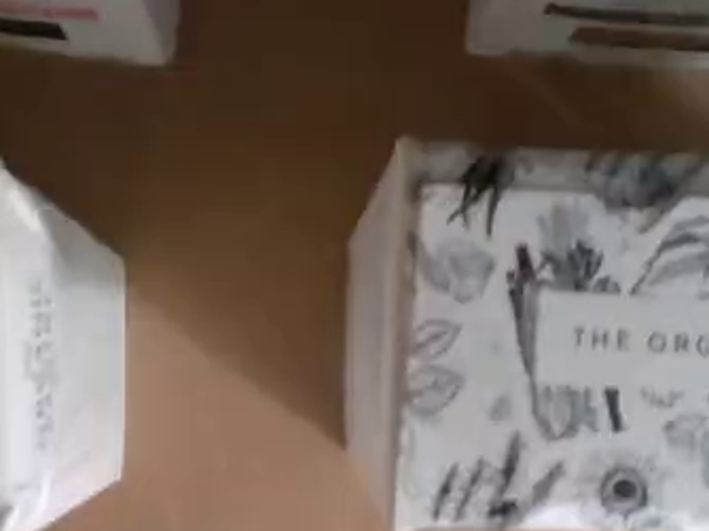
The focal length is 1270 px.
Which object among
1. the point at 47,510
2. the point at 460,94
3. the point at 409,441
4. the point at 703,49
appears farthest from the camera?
the point at 460,94

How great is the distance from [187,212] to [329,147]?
4.8cm

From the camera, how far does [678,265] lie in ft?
0.663

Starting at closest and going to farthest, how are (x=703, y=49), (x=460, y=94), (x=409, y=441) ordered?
(x=409, y=441)
(x=703, y=49)
(x=460, y=94)

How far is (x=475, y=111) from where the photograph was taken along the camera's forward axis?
1.290ft

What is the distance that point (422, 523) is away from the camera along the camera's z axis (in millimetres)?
201

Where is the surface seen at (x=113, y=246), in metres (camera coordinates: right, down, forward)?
(-0.073, -0.006, 0.383)

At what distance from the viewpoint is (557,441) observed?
7.87 inches

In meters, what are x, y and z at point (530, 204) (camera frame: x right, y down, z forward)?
(0.028, -0.010, 0.202)

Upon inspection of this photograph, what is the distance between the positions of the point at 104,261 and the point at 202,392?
65 mm

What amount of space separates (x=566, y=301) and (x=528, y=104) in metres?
0.202

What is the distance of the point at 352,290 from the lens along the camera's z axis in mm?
361

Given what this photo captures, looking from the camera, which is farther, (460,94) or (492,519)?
(460,94)

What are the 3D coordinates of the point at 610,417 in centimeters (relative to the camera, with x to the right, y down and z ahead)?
(4.0, 2.4, 20.0)

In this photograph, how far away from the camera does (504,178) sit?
0.667 feet

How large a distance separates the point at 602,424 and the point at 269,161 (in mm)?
206

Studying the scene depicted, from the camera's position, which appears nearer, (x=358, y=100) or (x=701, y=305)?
(x=701, y=305)

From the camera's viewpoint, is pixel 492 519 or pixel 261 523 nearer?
pixel 492 519

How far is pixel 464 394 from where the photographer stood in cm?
20.0

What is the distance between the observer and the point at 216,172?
15.21 inches

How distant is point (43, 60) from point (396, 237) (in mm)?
211

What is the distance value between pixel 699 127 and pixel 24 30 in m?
0.205

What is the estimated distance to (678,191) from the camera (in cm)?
20.4
